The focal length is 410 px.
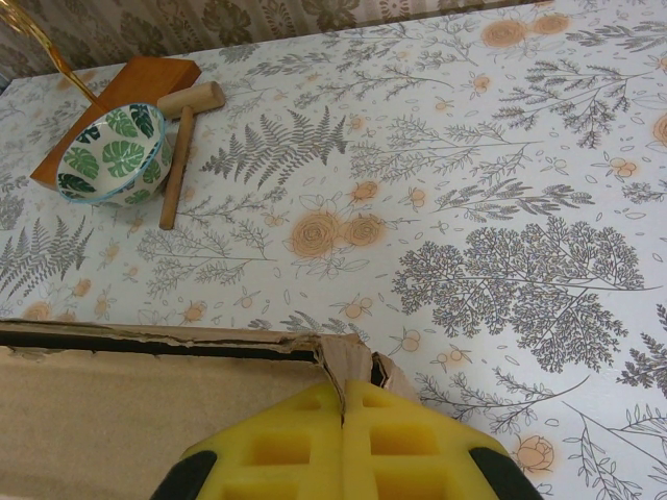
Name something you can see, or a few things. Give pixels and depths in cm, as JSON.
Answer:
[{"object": "leaf-patterned bowl", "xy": [113, 154], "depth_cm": 43.9}, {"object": "small wooden mallet", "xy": [179, 146], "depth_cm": 42.9}, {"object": "wooden board", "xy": [141, 85], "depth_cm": 50.3}]

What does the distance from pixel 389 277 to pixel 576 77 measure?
234mm

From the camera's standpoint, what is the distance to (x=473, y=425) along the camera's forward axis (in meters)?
0.24

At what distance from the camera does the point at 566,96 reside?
0.33 m

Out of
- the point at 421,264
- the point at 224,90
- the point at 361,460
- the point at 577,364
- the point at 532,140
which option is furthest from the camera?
the point at 224,90

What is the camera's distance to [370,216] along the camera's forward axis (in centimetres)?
33.2

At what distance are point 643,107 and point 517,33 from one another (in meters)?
0.14

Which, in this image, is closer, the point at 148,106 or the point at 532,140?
the point at 532,140

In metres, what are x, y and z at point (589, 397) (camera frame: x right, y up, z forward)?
(0.144, -0.084, 0.229)

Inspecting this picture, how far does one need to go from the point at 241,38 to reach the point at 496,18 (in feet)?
1.03

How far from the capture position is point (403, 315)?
0.28 m

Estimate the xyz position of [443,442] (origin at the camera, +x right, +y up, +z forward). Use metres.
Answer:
(0.017, -0.031, 0.065)

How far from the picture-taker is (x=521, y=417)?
23.4 cm

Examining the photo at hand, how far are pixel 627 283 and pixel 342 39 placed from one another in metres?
0.38

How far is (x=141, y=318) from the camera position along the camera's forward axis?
35.2 centimetres

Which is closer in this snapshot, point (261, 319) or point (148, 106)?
point (261, 319)

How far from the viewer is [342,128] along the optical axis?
0.39 metres

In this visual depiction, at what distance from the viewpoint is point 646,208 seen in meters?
0.27
